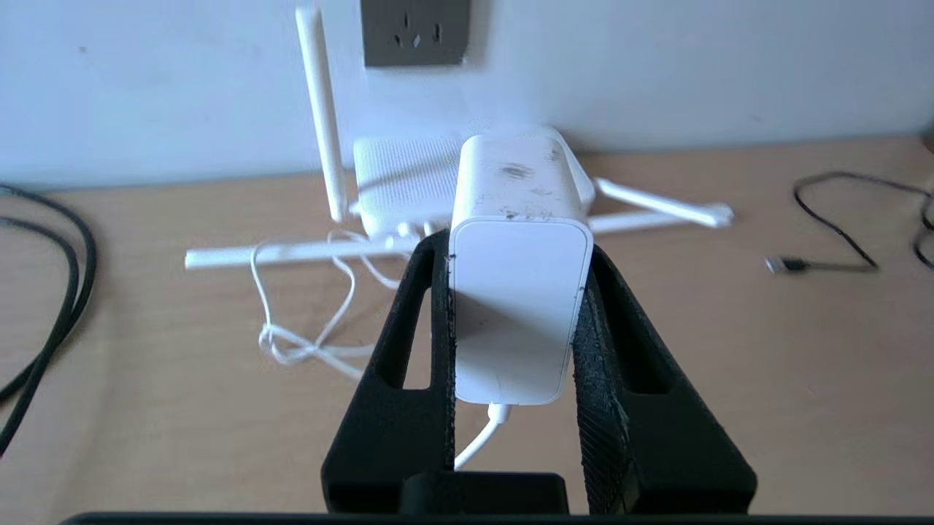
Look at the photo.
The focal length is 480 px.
Pushing the white adapter at (520, 249) to the dark-grey wall socket at (413, 28) moves it, in depth from the camera, farther
Pushing the white router at (406, 166) to the white adapter at (520, 249) moves it, in depth from the camera, closer
For the white adapter at (520, 249) versus the dark-grey wall socket at (413, 28) in the camera frame, the vertical direction is down.
the on-screen vertical direction for getting the dark-grey wall socket at (413, 28) to the white router at (406, 166) is down
